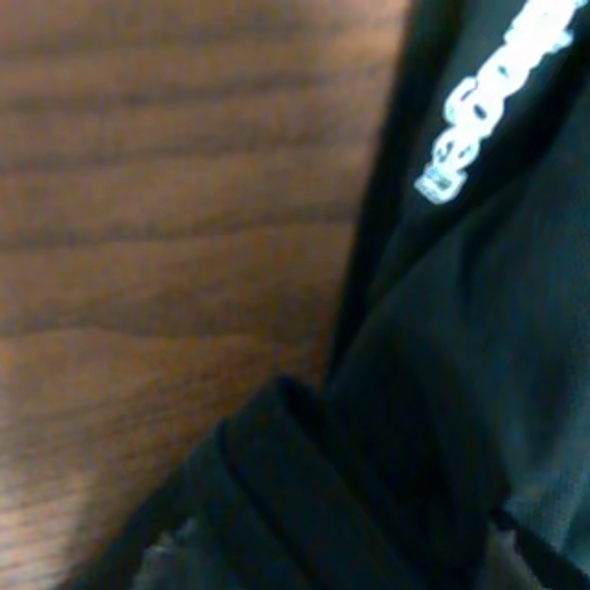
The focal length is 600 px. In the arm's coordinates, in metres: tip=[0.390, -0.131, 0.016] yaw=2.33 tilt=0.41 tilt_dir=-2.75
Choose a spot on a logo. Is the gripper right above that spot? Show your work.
Logo: at (537, 37)
Going straight down, the gripper lands at: (329, 533)
Offset right in the picture: about 0.037 m
Offset up in the picture: about 0.085 m
Picture right, in the arm's axes = (cos(yaw), sin(yaw)) = (cos(2.33), sin(2.33)) = (-0.688, 0.725)
Picture up, in the arm's axes = (-sin(yaw), cos(yaw)) = (-0.725, -0.688)
Move = offset right * picture right + offset up * picture up = 0.037 * (-0.688, 0.725) + 0.085 * (-0.725, -0.688) = (-0.087, -0.032) m
Goal = tip + move = (0.390, -0.131) + (-0.087, -0.032) = (0.303, -0.163) m
Length of the move = sqrt((-0.087)^2 + (-0.032)^2) = 0.093 m
Lined up (within 0.02 m)? 0.093 >= 0.02, so no
